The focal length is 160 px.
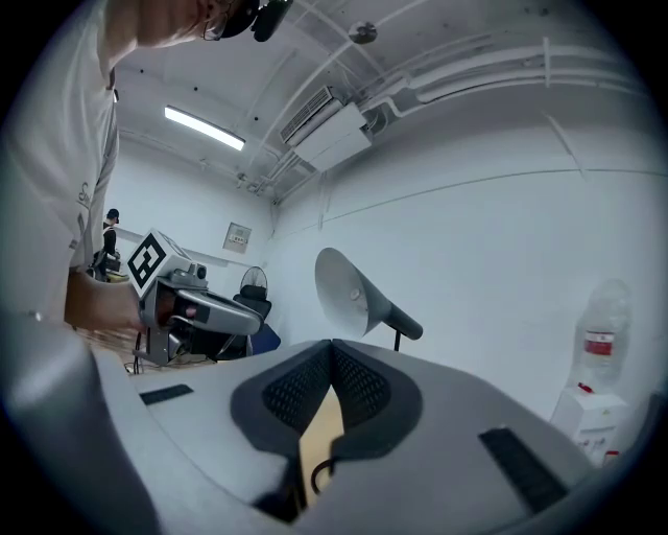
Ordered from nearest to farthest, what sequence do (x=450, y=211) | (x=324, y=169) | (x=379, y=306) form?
(x=379, y=306) → (x=450, y=211) → (x=324, y=169)

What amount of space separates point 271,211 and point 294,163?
53.27 inches

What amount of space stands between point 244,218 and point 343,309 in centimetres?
326.2

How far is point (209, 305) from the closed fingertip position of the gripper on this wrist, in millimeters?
130

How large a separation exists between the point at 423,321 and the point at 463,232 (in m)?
0.65

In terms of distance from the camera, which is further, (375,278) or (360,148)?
(360,148)

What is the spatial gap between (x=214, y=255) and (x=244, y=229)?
767 mm

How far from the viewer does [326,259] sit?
0.28m

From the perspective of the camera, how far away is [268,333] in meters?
1.34

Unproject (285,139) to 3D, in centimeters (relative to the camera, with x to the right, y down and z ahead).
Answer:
(-60.7, -146.5, 152.4)

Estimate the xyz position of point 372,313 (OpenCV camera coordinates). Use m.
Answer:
(0.050, 0.072, 0.216)

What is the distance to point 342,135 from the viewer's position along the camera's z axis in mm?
1396

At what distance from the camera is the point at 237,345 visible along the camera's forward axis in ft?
4.32

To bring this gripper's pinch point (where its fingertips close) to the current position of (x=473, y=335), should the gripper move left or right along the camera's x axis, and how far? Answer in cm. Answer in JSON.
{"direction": "right", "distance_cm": 79.7}

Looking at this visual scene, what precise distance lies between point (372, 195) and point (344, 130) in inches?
29.66

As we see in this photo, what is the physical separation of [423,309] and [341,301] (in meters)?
0.89

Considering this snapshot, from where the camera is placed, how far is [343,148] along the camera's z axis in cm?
157.6

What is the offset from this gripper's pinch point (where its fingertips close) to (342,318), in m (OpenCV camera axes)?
(0.018, 0.051, 0.185)

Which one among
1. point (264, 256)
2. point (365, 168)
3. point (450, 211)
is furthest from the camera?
point (264, 256)

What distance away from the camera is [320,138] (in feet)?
4.81

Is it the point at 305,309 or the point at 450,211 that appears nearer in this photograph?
the point at 450,211

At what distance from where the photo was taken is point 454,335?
0.77m

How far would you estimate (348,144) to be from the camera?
1508 mm

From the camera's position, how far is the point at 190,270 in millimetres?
174

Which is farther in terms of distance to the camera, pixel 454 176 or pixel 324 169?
pixel 324 169

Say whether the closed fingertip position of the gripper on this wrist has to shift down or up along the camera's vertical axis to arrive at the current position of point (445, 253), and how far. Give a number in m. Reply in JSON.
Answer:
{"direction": "up", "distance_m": 0.123}

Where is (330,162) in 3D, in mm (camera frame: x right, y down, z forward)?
(-85, -1291, 1805)
